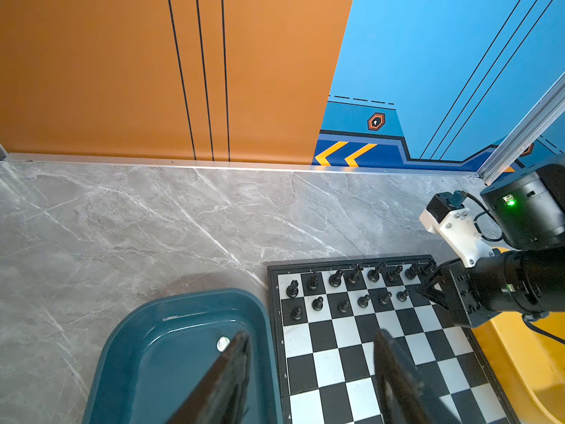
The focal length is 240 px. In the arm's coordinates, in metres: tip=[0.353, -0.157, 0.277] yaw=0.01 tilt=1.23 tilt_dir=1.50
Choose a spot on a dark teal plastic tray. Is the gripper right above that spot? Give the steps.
Dark teal plastic tray: at (159, 351)
Spot straight below the gripper: (258, 413)
Gap right in the picture ≈ -0.127 m
Gap up in the picture ≈ 0.055 m
Picture right, in the arm's axes = (cos(yaw), sin(yaw)) = (cos(0.01), sin(0.01)) = (1.000, 0.010)
Picture up, in the arm's axes = (-sin(yaw), cos(yaw)) = (-0.010, 1.000)
Move = gap right × picture right + gap up × picture up = -0.127 × (1.000, 0.010) + 0.055 × (-0.010, 1.000) = (-0.128, 0.054) m
Target = tip + move = (0.353, -0.157) + (-0.128, 0.054) = (0.225, -0.103) m
Distance to move = √((-0.128)² + 0.054²) = 0.139 m
Lined up (within 0.02 m)? 0.139 ≥ 0.02, so no
